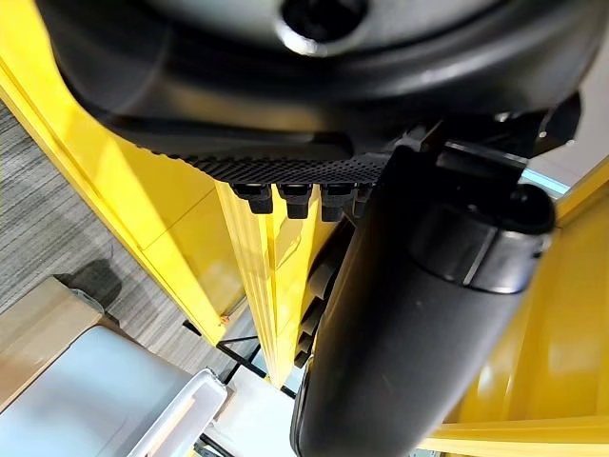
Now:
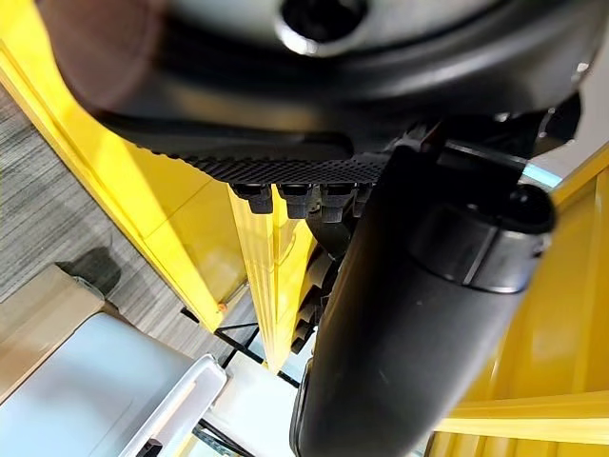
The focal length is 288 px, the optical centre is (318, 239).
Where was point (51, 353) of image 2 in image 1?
[46, 368]
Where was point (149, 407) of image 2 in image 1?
[145, 425]
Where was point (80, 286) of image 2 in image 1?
[78, 298]
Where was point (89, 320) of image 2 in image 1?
[86, 333]
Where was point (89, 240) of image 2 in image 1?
[90, 252]
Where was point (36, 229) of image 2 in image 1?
[35, 241]
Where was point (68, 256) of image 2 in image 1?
[67, 268]
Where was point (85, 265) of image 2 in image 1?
[84, 277]
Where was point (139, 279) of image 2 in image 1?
[140, 291]
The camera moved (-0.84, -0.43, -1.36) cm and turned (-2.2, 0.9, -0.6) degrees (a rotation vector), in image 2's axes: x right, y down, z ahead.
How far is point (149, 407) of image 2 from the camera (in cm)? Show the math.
In image 1: (145, 425)
Lens distortion: small
With the camera's turn undone = (145, 425) rotated by (2.2, -0.9, 0.6) degrees = (141, 410)
Disparity in x = 141 - 149 = -8 px, too small to triangulate
Estimated depth ≈ 55.4 cm
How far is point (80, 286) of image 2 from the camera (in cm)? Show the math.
In image 1: (78, 298)
Lens distortion: small
With the camera's turn undone = (78, 298) rotated by (2.2, -0.9, 0.6) degrees = (71, 285)
Disparity in x = 71 - 80 = -9 px, too small to triangulate
Estimated depth ≈ 65.7 cm
